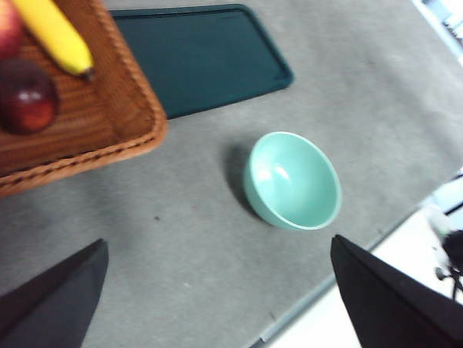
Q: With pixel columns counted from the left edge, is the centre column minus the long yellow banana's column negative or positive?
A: Positive.
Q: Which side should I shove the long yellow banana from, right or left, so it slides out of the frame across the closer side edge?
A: Right.
